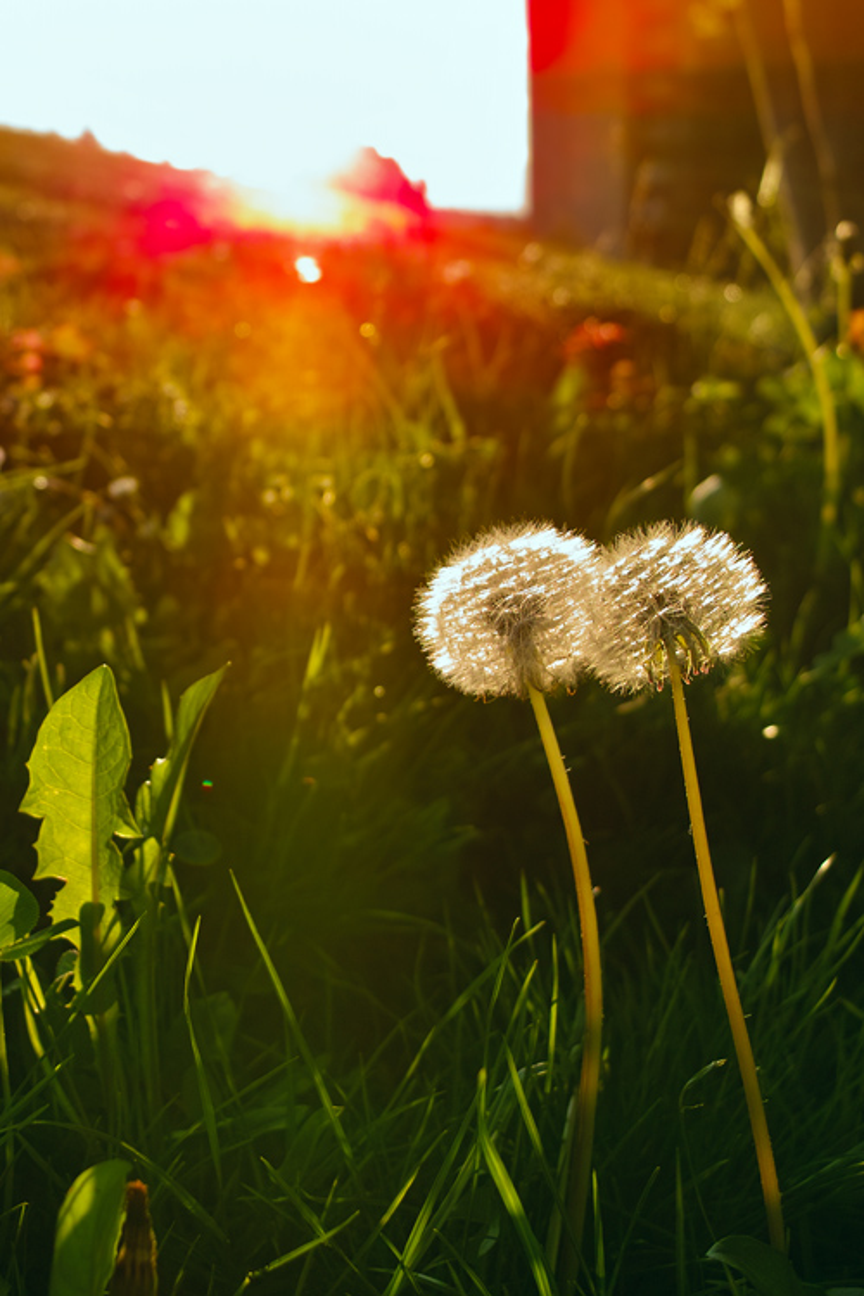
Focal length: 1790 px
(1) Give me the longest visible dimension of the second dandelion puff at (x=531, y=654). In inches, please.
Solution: 6.9 in
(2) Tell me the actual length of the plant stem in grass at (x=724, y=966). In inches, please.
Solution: 5.5 in
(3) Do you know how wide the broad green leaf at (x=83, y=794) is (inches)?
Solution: 1.0 in
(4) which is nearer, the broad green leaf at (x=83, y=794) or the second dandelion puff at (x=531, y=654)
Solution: The second dandelion puff
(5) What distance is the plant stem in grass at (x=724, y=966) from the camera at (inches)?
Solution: 16.3 in
